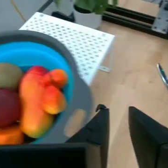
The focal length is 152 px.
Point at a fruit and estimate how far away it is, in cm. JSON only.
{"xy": [14, 105], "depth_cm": 18.5}
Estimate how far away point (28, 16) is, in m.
1.853
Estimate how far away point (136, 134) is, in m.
0.086
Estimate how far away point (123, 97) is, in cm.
42.1
